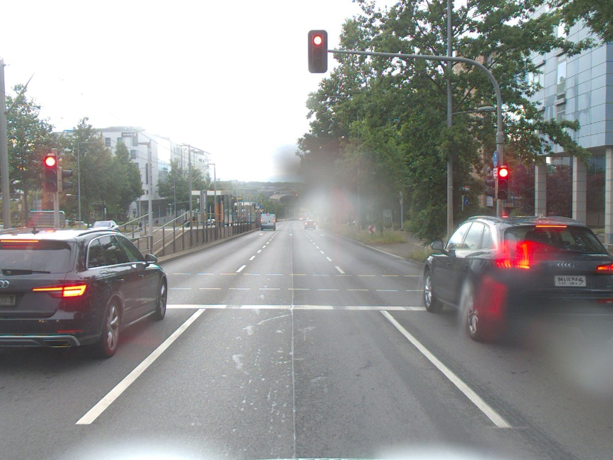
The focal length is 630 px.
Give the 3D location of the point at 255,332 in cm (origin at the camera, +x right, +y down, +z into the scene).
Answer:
(-71, 138, 884)

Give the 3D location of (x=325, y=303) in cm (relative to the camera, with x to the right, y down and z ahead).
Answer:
(37, 136, 1217)

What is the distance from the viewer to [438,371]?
22.1ft

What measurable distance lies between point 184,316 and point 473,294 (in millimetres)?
4648

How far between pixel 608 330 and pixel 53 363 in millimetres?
6777

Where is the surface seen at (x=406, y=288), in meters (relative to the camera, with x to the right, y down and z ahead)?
(2.41, 1.34, 15.22)

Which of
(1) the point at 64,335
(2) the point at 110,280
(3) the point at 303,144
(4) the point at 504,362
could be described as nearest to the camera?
(1) the point at 64,335

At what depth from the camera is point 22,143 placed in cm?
5854

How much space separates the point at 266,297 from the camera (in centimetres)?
1296

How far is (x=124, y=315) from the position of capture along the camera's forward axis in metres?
7.61

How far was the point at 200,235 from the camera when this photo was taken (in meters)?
36.5

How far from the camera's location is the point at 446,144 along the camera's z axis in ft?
69.0

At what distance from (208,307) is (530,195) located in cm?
5513

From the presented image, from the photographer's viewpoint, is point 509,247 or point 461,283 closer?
point 509,247

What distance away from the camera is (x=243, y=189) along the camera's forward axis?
7008 cm

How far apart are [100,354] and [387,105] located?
1702 cm

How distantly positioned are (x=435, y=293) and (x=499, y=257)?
3.27 meters

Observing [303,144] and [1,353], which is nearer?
[1,353]

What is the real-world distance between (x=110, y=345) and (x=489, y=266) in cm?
476

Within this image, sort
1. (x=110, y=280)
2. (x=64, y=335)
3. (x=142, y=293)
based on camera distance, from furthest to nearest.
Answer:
(x=142, y=293)
(x=110, y=280)
(x=64, y=335)

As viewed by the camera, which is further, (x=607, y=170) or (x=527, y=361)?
(x=607, y=170)

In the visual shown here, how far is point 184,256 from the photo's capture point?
88.7 feet

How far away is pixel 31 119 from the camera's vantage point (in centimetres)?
5969
